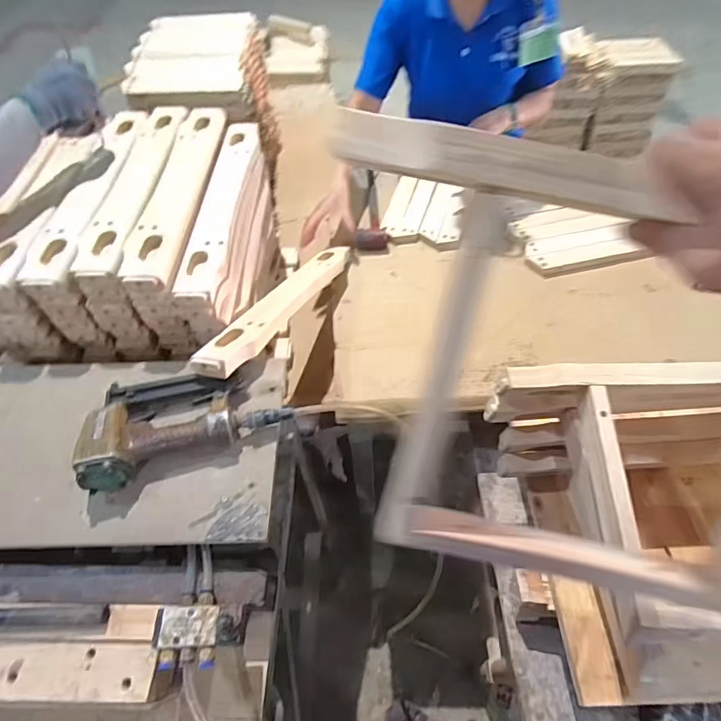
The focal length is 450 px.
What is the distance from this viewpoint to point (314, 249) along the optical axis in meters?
1.171

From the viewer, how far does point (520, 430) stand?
2.279 ft

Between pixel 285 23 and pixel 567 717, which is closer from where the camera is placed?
pixel 567 717

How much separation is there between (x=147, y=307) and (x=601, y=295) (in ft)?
2.774

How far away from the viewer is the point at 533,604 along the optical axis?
26.44 inches

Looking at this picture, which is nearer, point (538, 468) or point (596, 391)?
point (596, 391)

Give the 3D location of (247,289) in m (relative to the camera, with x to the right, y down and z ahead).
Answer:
(-0.209, -0.131, 0.834)

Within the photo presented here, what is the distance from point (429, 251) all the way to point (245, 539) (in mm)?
717

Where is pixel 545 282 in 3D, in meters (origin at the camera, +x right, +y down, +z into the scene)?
(0.393, -0.167, 0.959)

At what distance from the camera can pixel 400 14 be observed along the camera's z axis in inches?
39.25

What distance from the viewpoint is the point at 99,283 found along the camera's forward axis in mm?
662

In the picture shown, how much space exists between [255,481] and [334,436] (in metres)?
0.440

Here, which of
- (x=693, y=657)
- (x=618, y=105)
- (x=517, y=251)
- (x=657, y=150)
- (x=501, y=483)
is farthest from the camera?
(x=618, y=105)

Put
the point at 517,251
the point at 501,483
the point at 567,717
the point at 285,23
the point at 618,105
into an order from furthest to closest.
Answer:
the point at 285,23
the point at 618,105
the point at 517,251
the point at 501,483
the point at 567,717

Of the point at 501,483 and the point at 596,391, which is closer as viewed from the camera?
the point at 596,391

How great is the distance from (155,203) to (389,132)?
0.580m

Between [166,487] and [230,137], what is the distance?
2.271 ft

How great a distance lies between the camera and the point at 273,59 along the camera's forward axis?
2274 mm

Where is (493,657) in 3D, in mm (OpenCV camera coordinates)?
(304, 680, 1031)

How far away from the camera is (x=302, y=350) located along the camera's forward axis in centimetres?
100.7

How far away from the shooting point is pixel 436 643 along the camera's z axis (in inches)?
49.18

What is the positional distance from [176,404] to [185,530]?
0.203m

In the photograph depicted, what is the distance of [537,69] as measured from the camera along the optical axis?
103.5 cm
